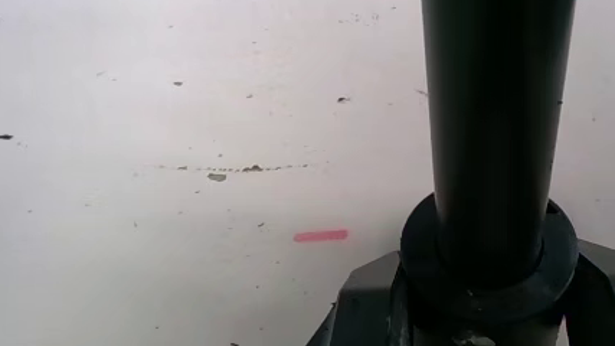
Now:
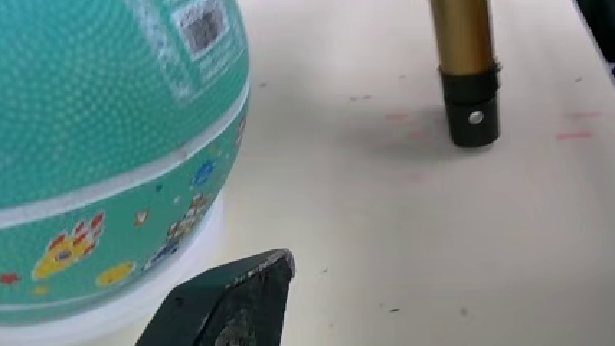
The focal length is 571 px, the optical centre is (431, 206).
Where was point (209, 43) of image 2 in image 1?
out of view
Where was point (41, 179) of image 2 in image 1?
out of view
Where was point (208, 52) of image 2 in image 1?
out of view
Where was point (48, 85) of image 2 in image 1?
out of view
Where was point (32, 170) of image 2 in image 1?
out of view
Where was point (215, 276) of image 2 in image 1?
on the gripper
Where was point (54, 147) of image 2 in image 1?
out of view
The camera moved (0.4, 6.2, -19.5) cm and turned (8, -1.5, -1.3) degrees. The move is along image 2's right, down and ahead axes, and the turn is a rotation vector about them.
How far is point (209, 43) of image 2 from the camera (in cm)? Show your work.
Same point in image 1: out of view, so can't triangulate
Estimated depth ≈ 17.1 cm
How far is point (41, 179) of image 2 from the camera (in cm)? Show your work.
Same point in image 1: out of view, so can't triangulate
Estimated depth ≈ 13.8 cm
